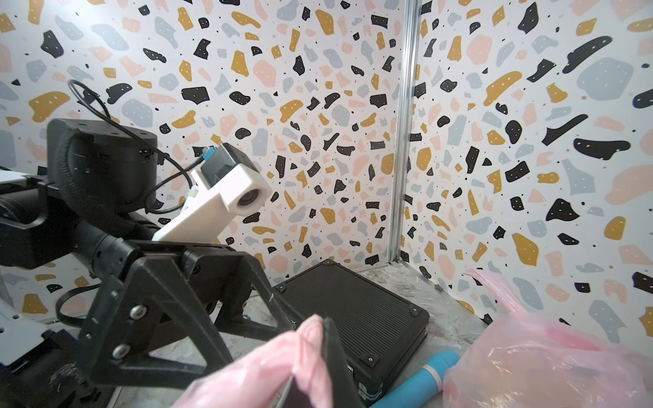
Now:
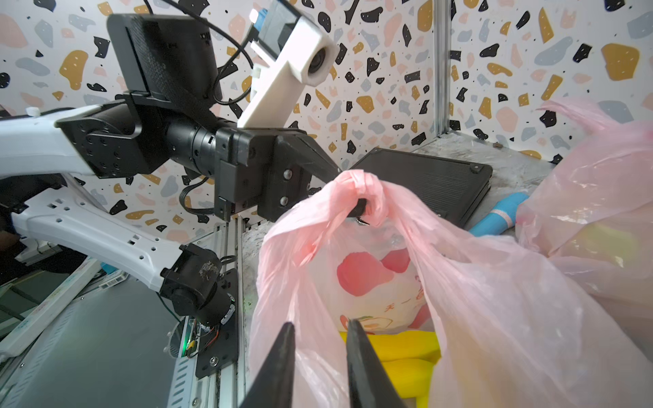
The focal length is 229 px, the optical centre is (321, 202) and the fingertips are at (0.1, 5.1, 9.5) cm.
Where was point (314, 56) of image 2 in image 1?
[244, 195]
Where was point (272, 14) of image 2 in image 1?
[218, 154]
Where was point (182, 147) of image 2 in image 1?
[87, 244]
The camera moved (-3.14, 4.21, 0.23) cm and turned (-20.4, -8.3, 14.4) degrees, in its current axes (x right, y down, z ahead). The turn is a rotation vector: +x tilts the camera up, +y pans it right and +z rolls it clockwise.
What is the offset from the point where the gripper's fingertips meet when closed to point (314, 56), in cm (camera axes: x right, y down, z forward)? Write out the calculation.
Same point in image 1: (244, 195)
Lens distortion: small, but non-square pixels can throw off triangulation
Depth ~ 15.7 cm
Right of the camera ~ -0.5 cm
Down from the camera ~ -9.3 cm
Offset = (right, down, depth) - fingertips = (-0.5, -9.3, 15.7) - (0.1, 5.1, 9.5) = (-0.6, -14.4, 6.2) cm
Between the fingers? no
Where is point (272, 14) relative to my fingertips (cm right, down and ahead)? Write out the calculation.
Same point in image 1: (218, 154)
Lens distortion: small, but non-square pixels can throw off triangulation
Depth ~ 15.3 cm
Right of the camera ~ -3.3 cm
Down from the camera ~ -11.8 cm
Offset = (right, down, depth) - fingertips = (-3.3, -11.8, 15.3) - (0.1, 5.1, 9.5) = (-3.4, -16.9, 5.8) cm
Between the fingers? no
